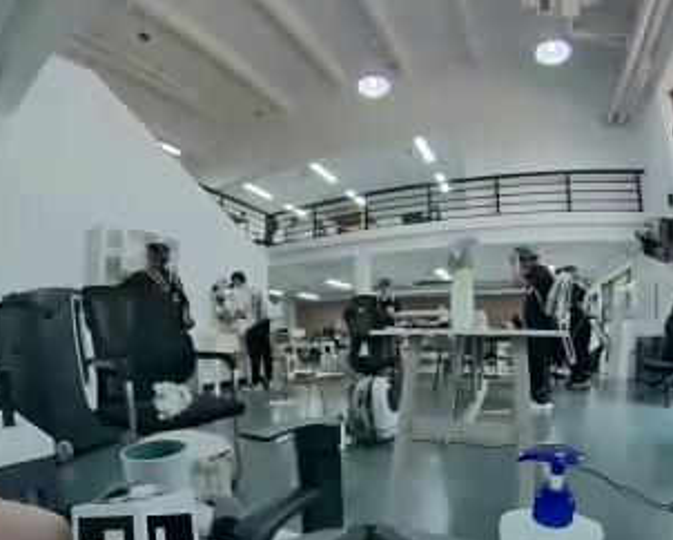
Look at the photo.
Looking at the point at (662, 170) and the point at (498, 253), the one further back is the point at (498, 253).
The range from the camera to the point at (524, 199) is 5.2 metres.
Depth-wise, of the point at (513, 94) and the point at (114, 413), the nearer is the point at (114, 413).
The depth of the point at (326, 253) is 6.8 metres.
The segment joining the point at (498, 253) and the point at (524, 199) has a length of 1.0 metres.
